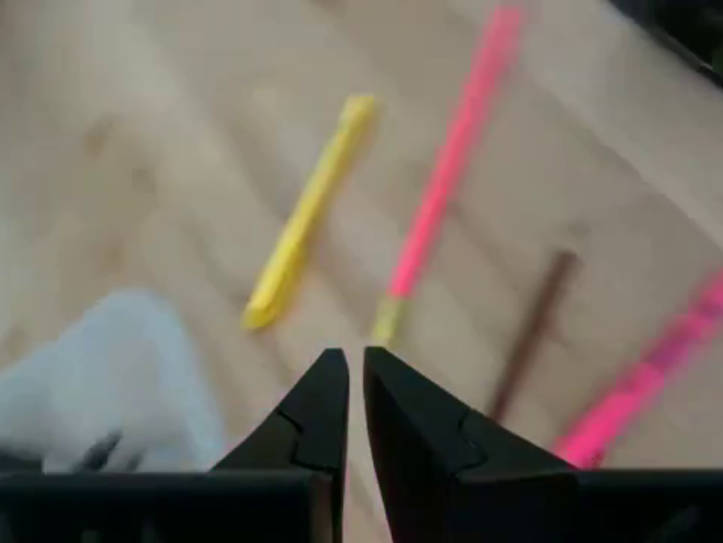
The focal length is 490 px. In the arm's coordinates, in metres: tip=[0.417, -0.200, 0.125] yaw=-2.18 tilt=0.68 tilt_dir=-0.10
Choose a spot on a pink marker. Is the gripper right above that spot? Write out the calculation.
Pink marker: at (657, 371)
Going straight down, the gripper lands at: (426, 377)
Error right in the image ≈ 0.086 m
Error up in the image ≈ 0.001 m
Image right, in the arm's axes = (cos(yaw), sin(yaw)) = (cos(-2.18), sin(-2.18)) = (-0.572, -0.820)
Image up, in the arm's axes = (-sin(yaw), cos(yaw)) = (0.820, -0.572)
Move = error right × image right + error up × image up = 0.086 × (-0.572, -0.820) + 0.001 × (0.820, -0.572) = (-0.048, -0.071) m
Target = tip + move = (0.417, -0.200) + (-0.048, -0.071) = (0.369, -0.271) m
Distance to move = √((-0.048)² + (-0.071)²) = 0.086 m
Lined up (within 0.02 m)? 0.086 ≥ 0.02, so no
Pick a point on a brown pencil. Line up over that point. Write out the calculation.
Brown pencil: at (527, 341)
Going straight down, the gripper lands at: (426, 377)
Error right in the image ≈ 0.043 m
Error up in the image ≈ 0.014 m
Image right, in the arm's axes = (cos(yaw), sin(yaw)) = (cos(-2.18), sin(-2.18)) = (-0.572, -0.820)
Image up, in the arm's axes = (-sin(yaw), cos(yaw)) = (0.820, -0.572)
Move = error right × image right + error up × image up = 0.043 × (-0.572, -0.820) + 0.014 × (0.820, -0.572) = (-0.013, -0.043) m
Target = tip + move = (0.417, -0.200) + (-0.013, -0.043) = (0.404, -0.243) m
Distance to move = √((-0.013)² + (-0.043)²) = 0.045 m
Lined up already (within 0.02 m)? 0.045 ≥ 0.02, so no
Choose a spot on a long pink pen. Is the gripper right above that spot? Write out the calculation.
Long pink pen: at (445, 168)
Going straight down, the gripper lands at: (426, 377)
Error right in the image ≈ 0.015 m
Error up in the image ≈ 0.094 m
Image right, in the arm's axes = (cos(yaw), sin(yaw)) = (cos(-2.18), sin(-2.18)) = (-0.572, -0.820)
Image up, in the arm's axes = (-sin(yaw), cos(yaw)) = (0.820, -0.572)
Move = error right × image right + error up × image up = 0.015 × (-0.572, -0.820) + 0.094 × (0.820, -0.572) = (0.068, -0.066) m
Target = tip + move = (0.417, -0.200) + (0.068, -0.066) = (0.485, -0.266) m
Distance to move = √(0.068² + (-0.066)²) = 0.095 m
Lined up (within 0.02 m)? 0.095 ≥ 0.02, so no
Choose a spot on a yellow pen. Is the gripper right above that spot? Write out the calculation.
Yellow pen: at (303, 214)
Going straight down, the gripper lands at: (426, 377)
Error right in the image ≈ -0.054 m
Error up in the image ≈ 0.081 m
Image right, in the arm's axes = (cos(yaw), sin(yaw)) = (cos(-2.18), sin(-2.18)) = (-0.572, -0.820)
Image up, in the arm's axes = (-sin(yaw), cos(yaw)) = (0.820, -0.572)
Move = error right × image right + error up × image up = -0.054 × (-0.572, -0.820) + 0.081 × (0.820, -0.572) = (0.097, -0.002) m
Target = tip + move = (0.417, -0.200) + (0.097, -0.002) = (0.514, -0.202) m
Distance to move = √(0.097² + (-0.002)²) = 0.097 m
Lined up (within 0.02 m)? 0.097 ≥ 0.02, so no
